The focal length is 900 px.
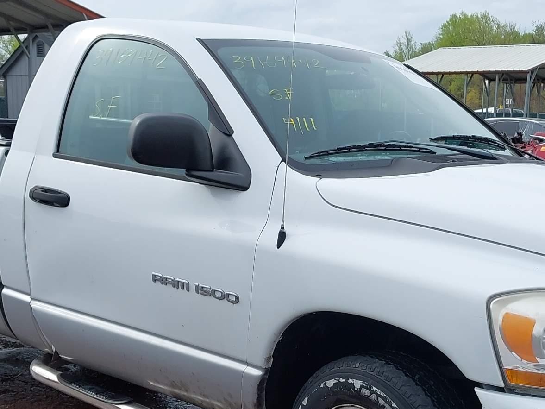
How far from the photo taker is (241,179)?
327 cm

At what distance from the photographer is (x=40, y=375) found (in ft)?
13.4

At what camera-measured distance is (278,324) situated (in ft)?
10.1

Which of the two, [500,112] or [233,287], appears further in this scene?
[500,112]

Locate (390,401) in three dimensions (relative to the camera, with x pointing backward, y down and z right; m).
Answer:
(-2.76, 0.62, 0.37)

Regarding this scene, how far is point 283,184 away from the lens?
3188 millimetres

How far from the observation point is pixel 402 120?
3.83 metres

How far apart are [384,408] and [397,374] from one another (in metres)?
0.11

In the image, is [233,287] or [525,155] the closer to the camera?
[233,287]

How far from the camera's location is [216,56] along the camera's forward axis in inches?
144

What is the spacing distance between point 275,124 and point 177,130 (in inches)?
16.2

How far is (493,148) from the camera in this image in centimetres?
400

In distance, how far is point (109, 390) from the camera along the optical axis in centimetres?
404

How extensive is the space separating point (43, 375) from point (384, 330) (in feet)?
5.90

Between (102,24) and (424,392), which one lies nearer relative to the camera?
(424,392)

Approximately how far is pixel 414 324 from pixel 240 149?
39.7 inches

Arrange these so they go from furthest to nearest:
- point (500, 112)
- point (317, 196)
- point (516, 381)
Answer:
point (500, 112) > point (317, 196) > point (516, 381)

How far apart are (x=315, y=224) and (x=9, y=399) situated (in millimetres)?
2757

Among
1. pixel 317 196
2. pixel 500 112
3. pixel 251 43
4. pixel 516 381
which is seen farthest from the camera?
pixel 500 112

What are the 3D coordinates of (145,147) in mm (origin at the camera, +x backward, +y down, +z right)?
(-3162, -193, -439)

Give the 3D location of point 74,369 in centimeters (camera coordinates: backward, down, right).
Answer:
(-426, 78, -93)

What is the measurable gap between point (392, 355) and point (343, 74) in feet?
4.85

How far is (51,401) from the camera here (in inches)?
198
